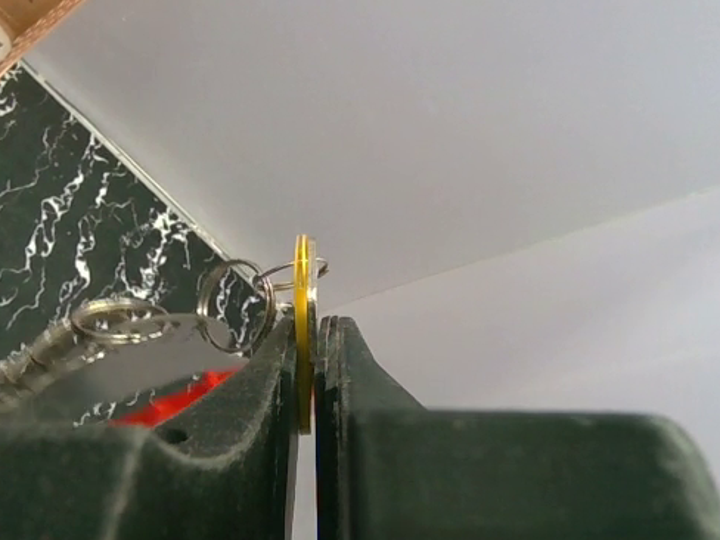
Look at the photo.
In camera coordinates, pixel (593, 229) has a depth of 78.5 cm.
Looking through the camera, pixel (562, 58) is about 65.0 cm away.
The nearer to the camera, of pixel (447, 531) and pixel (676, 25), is pixel (447, 531).
